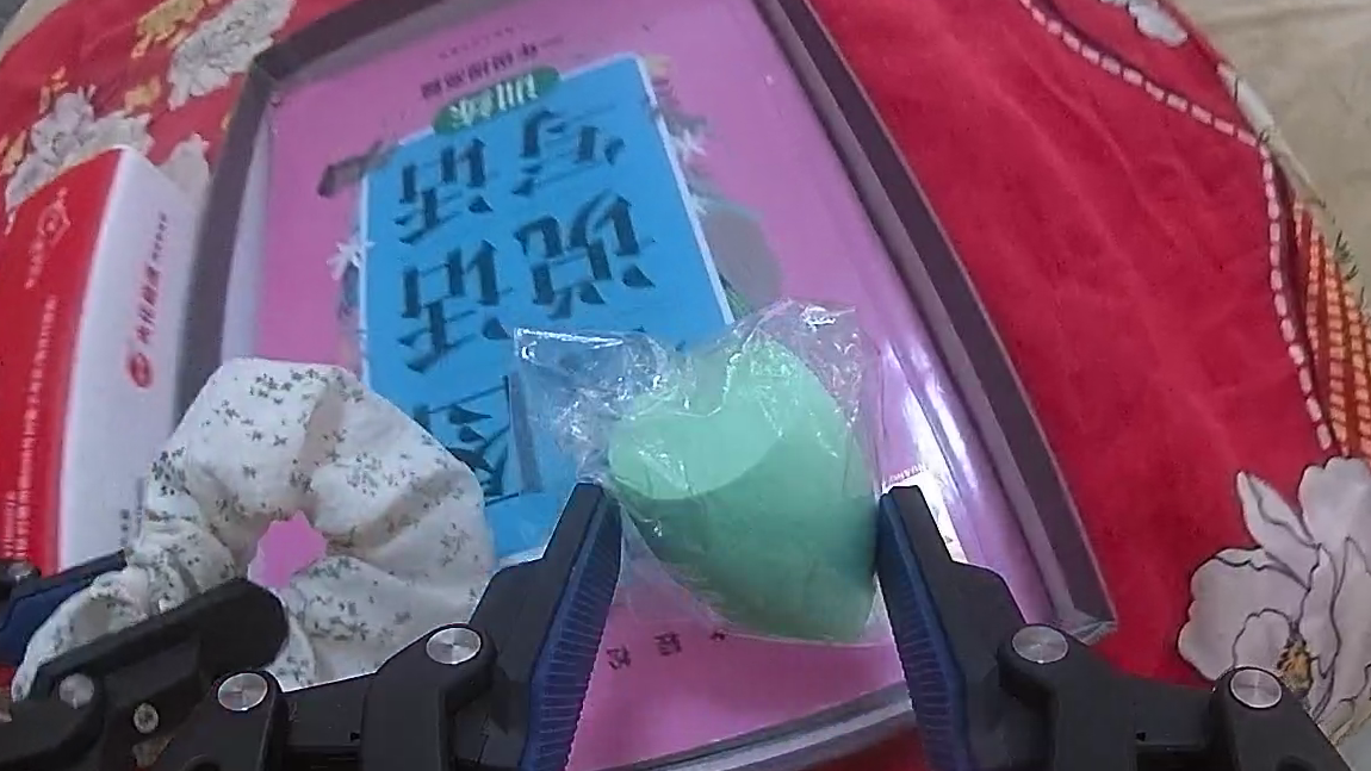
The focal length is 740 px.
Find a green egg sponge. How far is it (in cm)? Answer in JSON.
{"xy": [743, 479], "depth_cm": 10.7}
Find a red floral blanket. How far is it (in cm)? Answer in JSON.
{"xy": [1180, 318], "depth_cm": 18.1}
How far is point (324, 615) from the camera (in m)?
0.12
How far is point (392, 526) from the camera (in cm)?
12.8
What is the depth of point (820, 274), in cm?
20.4
